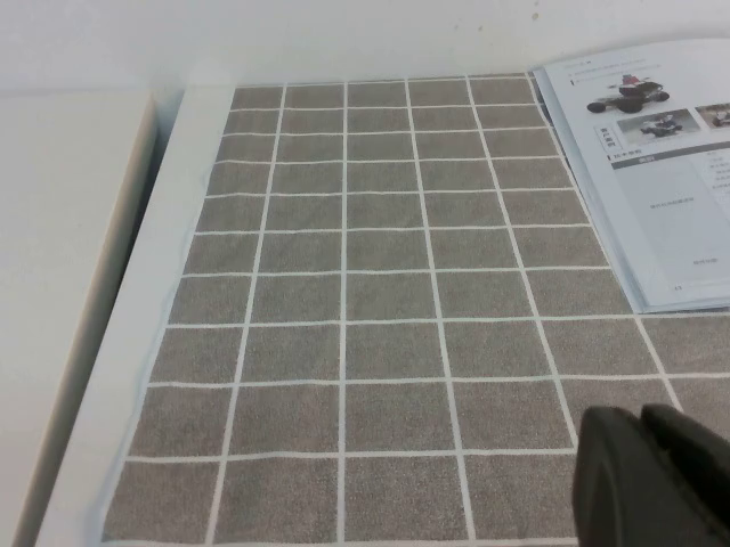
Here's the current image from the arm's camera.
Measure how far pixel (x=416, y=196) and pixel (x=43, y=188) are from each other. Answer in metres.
0.244 metres

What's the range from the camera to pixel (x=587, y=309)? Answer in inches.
14.5 inches

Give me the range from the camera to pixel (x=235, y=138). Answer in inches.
19.7 inches

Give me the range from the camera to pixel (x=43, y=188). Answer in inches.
18.0 inches

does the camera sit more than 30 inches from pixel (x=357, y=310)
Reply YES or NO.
NO

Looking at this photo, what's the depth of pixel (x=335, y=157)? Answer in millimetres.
478 millimetres

